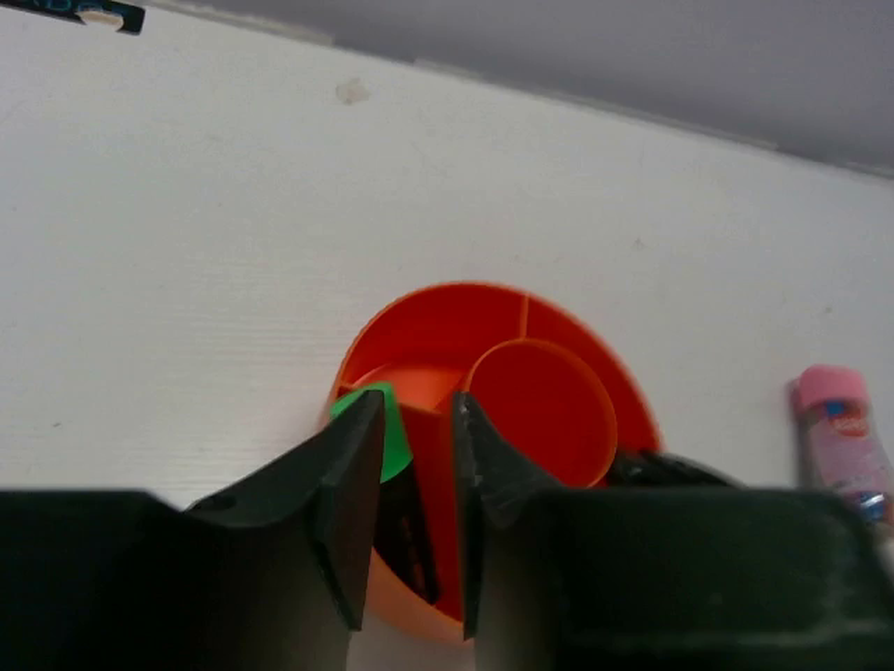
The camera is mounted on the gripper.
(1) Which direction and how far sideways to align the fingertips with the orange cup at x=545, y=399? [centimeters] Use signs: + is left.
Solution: -5.1
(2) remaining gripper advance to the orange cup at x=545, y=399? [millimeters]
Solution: 46
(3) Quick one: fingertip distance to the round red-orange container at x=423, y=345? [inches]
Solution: 5.9
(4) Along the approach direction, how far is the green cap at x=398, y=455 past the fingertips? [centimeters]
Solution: 1.3
